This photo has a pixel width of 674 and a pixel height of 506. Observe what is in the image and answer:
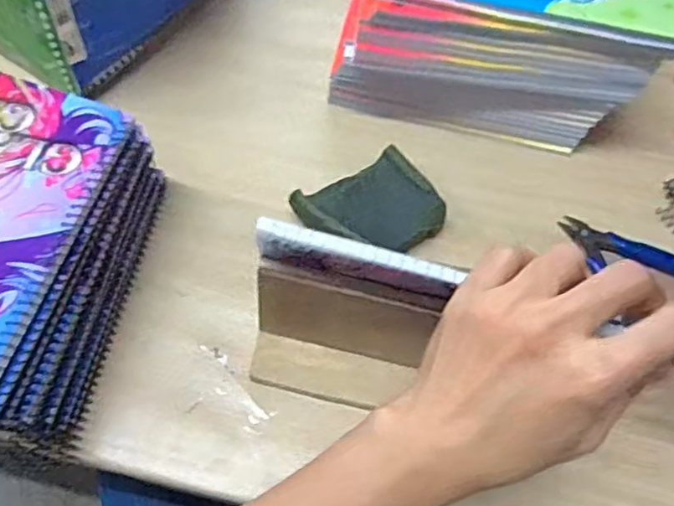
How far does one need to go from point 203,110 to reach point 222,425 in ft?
0.878

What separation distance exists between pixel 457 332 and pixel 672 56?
0.885ft

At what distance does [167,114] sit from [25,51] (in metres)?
0.120

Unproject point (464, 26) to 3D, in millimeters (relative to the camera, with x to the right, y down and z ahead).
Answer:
(79, -145, 424)

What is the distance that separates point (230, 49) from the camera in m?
0.553

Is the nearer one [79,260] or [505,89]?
[79,260]

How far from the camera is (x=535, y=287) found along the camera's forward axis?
26.3cm

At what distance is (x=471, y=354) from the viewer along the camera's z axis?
26.3 cm

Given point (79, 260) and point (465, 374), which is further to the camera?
point (79, 260)

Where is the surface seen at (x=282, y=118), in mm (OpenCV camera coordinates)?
(-49, -110, 518)

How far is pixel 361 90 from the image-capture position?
0.494m

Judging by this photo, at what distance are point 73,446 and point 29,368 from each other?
86mm

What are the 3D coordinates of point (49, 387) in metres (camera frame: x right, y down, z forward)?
(-0.171, 0.080, 0.342)

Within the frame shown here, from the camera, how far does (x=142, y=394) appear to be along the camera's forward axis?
0.395 m

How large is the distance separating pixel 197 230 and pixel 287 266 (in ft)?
0.500

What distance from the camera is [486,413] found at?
25.6cm

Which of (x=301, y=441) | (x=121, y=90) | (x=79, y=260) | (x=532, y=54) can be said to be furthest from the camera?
(x=121, y=90)

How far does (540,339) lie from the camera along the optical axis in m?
0.247

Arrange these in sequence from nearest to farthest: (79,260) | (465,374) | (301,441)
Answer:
1. (465,374)
2. (79,260)
3. (301,441)

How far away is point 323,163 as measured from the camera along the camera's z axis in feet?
1.617

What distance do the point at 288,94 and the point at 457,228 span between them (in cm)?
18.2

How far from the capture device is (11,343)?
300 mm

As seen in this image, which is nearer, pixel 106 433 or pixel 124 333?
pixel 106 433
